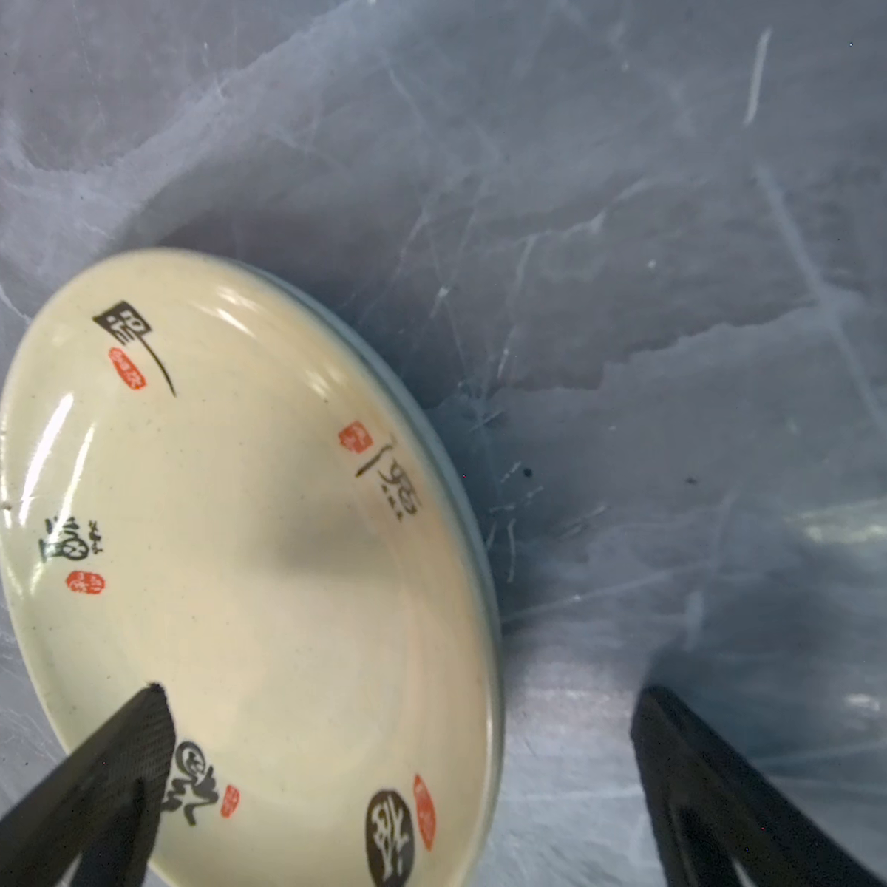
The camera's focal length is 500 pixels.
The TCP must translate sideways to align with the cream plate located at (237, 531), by 4 centimeters left.
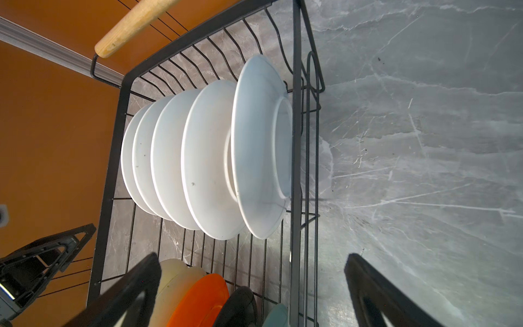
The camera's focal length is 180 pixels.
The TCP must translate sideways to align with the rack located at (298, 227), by 3 centimeters right.
